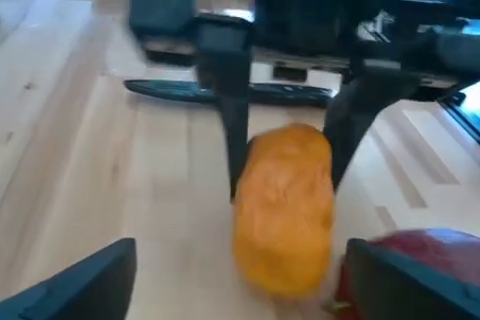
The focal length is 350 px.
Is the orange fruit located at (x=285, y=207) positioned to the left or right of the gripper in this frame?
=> right
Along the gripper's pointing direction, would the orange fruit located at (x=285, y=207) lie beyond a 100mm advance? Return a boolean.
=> false
